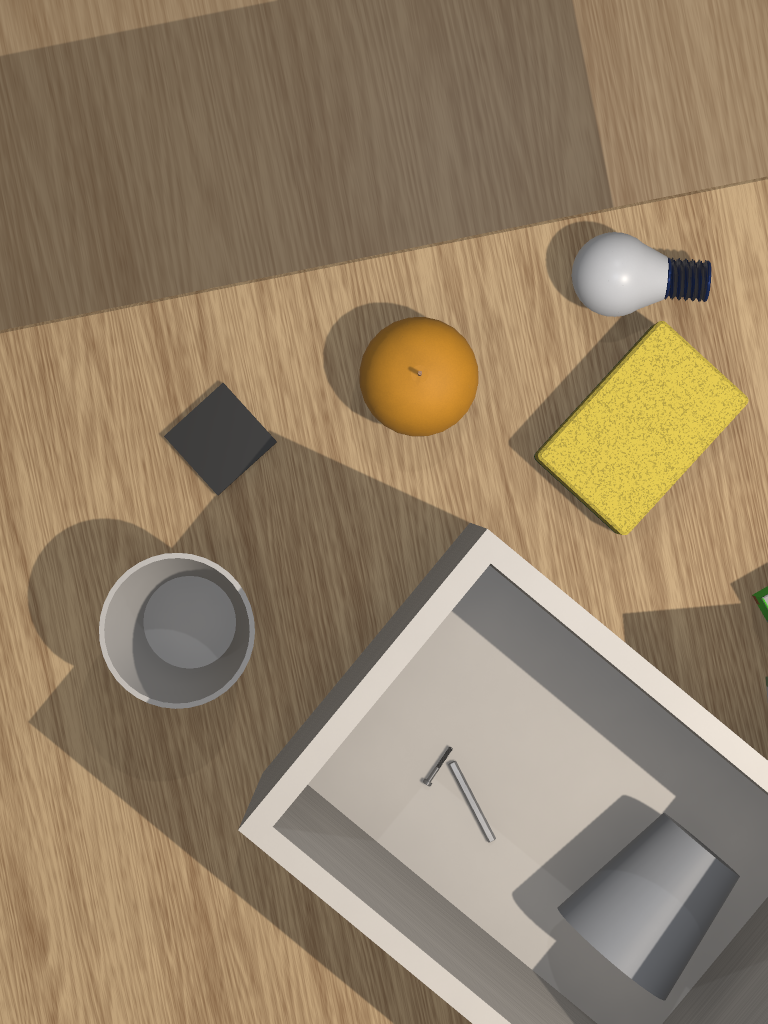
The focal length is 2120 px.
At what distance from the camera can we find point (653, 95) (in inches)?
86.27

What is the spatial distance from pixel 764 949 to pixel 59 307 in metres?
1.206

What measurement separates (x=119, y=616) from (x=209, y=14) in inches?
43.60

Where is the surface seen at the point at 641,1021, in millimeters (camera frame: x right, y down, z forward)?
(158, 313, 1301)

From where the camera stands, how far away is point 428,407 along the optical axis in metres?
1.239

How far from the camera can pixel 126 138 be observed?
2.192 m

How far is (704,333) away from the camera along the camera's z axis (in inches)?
51.17

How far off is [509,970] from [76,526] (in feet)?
1.227

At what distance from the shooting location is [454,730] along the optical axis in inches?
51.14

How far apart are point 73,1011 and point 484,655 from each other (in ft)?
1.099

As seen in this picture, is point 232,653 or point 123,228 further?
point 123,228

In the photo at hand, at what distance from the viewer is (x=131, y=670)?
124.0cm

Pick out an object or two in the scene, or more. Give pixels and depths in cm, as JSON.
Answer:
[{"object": "tile", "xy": [220, 439], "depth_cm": 129.4}, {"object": "sponge", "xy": [641, 428], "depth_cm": 126.4}]

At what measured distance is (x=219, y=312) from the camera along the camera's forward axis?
130.0 cm

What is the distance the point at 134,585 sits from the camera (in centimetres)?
124.5

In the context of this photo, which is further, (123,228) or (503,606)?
(123,228)

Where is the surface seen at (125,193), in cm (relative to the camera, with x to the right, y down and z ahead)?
(-26.8, -33.0, 219.2)

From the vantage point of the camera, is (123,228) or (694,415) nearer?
(694,415)
